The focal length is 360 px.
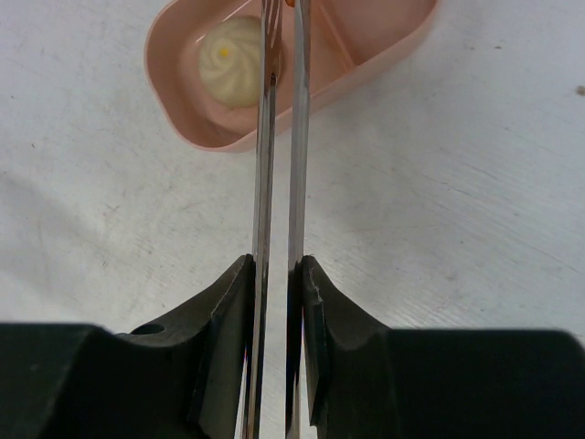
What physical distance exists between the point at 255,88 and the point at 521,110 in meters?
0.17

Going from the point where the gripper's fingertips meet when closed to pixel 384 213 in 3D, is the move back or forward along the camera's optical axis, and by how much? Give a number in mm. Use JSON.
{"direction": "forward", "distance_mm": 102}

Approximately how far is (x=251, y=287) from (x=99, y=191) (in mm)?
236

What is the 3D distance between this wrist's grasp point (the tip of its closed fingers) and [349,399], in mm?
98

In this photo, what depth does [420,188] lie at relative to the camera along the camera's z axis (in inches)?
9.59

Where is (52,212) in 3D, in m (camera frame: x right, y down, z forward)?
(-0.221, -0.011, 0.326)

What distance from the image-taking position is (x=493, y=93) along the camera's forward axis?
8.88 inches

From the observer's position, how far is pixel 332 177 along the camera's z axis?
0.846 ft

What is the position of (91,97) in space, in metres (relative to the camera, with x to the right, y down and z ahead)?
(-0.170, -0.108, 0.300)

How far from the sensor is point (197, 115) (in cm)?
26.8

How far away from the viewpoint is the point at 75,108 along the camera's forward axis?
0.30 metres

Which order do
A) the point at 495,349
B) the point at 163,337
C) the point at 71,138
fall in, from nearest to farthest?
the point at 495,349 < the point at 163,337 < the point at 71,138

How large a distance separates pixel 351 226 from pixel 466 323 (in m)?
0.10

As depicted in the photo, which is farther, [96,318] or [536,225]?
[96,318]

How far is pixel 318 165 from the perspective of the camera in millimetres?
258

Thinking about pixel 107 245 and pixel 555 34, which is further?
pixel 107 245

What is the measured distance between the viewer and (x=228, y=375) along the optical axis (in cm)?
9.2

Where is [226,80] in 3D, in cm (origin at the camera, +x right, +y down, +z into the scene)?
(-4.3, -9.4, 23.1)

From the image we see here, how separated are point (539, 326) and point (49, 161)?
1.350 ft

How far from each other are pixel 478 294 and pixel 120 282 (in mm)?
289

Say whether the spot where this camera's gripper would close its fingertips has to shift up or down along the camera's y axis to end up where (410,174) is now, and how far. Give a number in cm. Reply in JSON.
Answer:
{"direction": "up", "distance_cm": 5.1}

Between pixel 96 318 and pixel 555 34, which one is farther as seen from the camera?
pixel 96 318

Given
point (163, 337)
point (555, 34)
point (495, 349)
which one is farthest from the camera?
point (555, 34)

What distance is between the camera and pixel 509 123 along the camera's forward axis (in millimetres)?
225

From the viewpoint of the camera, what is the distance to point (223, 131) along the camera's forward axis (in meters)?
0.27

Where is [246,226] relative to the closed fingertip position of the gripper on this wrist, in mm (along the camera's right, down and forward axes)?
(-30, -15, 130)

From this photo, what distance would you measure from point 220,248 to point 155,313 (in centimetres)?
8.8
